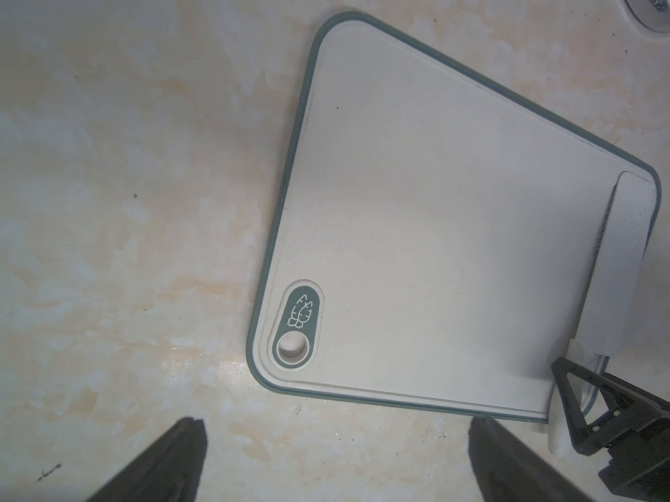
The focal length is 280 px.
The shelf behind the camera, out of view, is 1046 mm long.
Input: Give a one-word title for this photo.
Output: Kitchenware
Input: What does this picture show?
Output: A pale cutting board with a grey-green edge lies on a mottled cream surface, with a knife along its right side and black gripper parts in view.
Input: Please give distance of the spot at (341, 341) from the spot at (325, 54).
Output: 8.3 inches.
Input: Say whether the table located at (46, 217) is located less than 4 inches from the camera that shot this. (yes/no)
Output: No.
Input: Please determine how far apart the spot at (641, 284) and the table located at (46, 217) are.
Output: 22.5 inches.
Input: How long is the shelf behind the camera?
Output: 1046 mm
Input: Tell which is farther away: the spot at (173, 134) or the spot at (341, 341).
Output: The spot at (341, 341).
